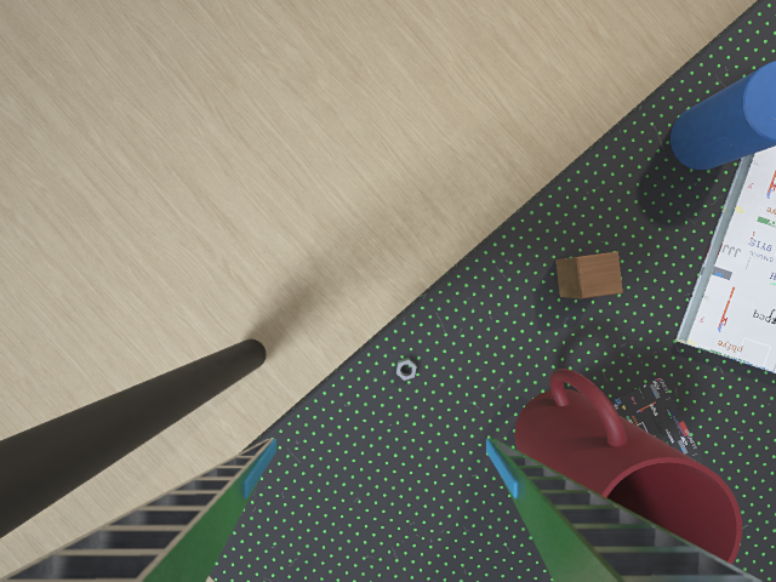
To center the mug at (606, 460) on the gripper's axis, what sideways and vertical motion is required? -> 5.2 inches to the right, 1.1 inches down
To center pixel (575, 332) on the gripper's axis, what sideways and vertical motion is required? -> 6.8 inches to the right, 1.2 inches up
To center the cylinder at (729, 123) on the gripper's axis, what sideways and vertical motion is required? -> 9.9 inches to the right, 7.5 inches up
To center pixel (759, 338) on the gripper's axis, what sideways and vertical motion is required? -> 12.6 inches to the right, 1.1 inches up
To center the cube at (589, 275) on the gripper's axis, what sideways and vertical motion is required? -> 6.4 inches to the right, 3.2 inches up
